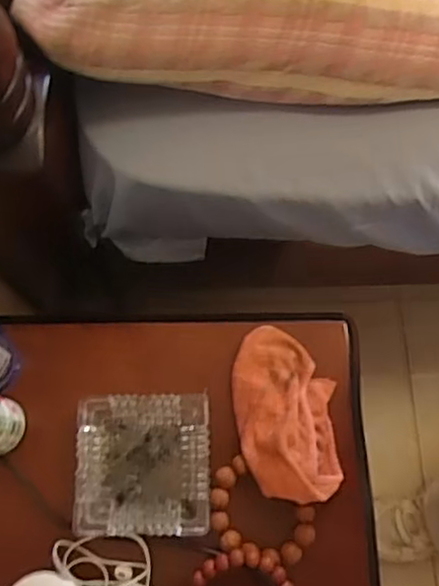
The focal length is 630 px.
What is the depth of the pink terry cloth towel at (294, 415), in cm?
56.3
